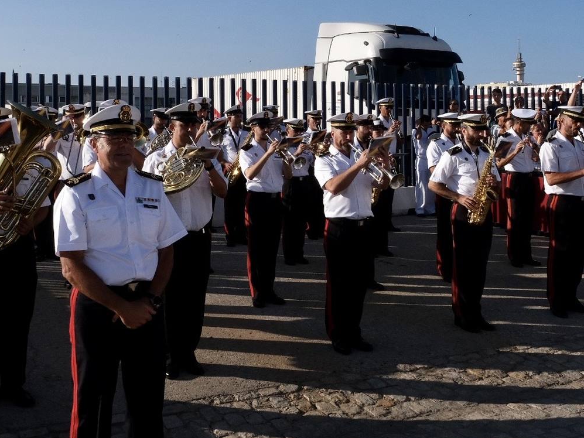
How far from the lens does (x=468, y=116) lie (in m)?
7.93

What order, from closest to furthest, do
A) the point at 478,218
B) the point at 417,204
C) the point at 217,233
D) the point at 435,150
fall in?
1. the point at 478,218
2. the point at 435,150
3. the point at 217,233
4. the point at 417,204

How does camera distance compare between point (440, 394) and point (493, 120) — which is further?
point (493, 120)

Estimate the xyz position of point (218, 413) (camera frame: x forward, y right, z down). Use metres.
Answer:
(5.60, -0.52, 1.37)

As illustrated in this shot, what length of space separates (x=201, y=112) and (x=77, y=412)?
19.5 feet

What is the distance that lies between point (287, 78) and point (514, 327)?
576 inches

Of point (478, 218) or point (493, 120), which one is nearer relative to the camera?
point (478, 218)

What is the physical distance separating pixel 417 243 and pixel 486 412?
23.4 feet

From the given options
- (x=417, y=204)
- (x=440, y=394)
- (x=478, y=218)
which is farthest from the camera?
(x=417, y=204)

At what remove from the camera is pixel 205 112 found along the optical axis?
35.2 feet

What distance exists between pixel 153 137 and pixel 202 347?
13.4 ft

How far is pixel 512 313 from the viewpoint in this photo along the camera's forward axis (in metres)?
8.49

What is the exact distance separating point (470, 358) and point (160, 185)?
147 inches

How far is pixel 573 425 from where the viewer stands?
18.0 feet

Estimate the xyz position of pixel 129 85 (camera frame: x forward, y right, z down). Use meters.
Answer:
(13.87, -2.86, -2.35)

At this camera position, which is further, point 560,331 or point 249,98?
point 249,98

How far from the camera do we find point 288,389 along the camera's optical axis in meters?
6.13

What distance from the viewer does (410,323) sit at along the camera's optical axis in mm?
8032

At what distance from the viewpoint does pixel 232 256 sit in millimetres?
11483

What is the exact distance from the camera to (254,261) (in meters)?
8.66

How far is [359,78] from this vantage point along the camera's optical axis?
728 inches

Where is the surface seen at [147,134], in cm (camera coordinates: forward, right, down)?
(535, -98, -57)

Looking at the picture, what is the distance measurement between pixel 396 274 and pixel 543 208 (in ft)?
13.2
